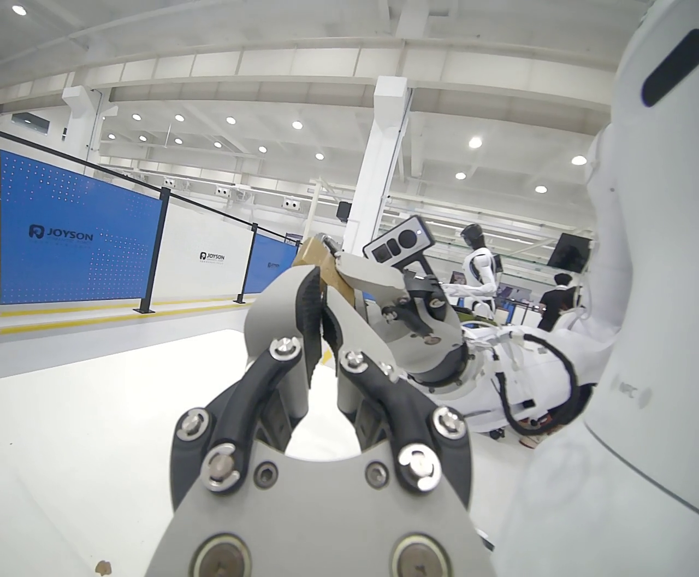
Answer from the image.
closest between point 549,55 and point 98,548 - point 98,548
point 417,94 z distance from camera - 6.43 m
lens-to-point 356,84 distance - 6.73 m
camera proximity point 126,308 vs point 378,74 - point 126,308
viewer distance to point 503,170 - 7.56 m
